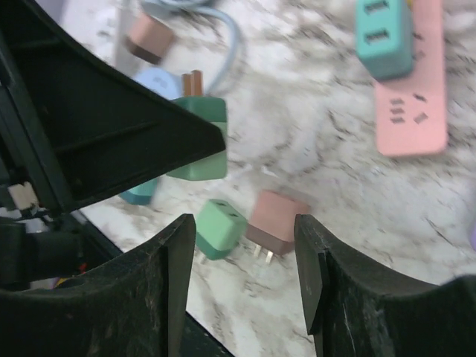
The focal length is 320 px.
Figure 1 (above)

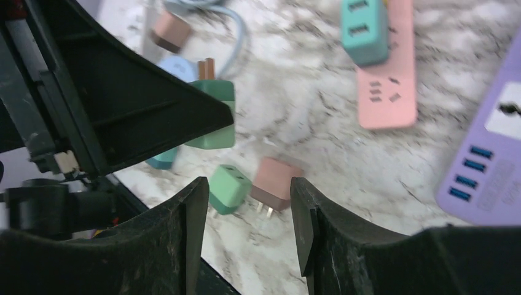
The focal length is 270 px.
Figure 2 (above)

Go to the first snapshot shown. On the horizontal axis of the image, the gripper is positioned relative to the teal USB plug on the left.
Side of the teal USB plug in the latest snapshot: right.
